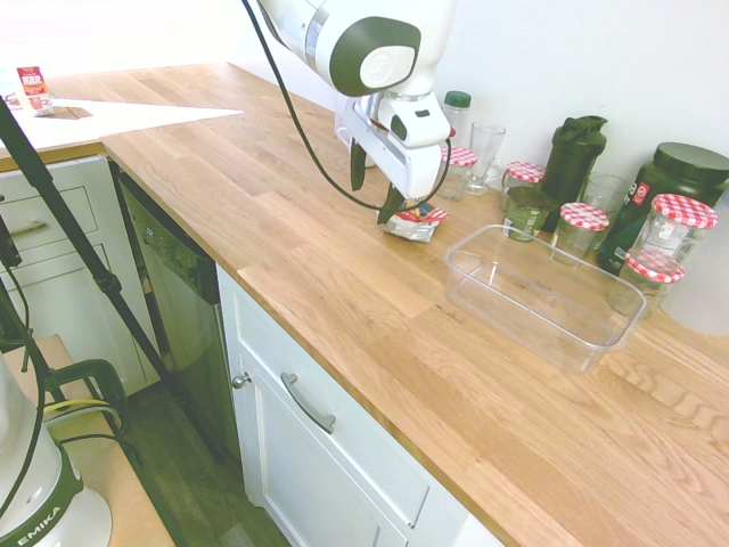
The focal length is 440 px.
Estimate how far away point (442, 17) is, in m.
0.48
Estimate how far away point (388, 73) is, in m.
0.47
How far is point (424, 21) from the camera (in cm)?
46.8
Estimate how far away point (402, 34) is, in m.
0.45
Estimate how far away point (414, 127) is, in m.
0.54
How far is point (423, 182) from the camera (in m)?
0.58
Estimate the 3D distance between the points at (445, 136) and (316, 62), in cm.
18.5
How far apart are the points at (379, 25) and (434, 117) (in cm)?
15.0
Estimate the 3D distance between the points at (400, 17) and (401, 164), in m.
0.18
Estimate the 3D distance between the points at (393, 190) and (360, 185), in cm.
12.1
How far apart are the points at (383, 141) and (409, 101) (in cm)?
7.9
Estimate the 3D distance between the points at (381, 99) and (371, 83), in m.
0.08
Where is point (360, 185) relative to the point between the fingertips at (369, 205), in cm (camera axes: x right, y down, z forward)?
-1.5, -3.6, 1.3
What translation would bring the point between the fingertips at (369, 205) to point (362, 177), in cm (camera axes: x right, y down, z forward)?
-1.1, -4.7, 0.1
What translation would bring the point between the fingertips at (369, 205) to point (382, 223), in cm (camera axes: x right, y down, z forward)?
1.9, 3.3, -3.0
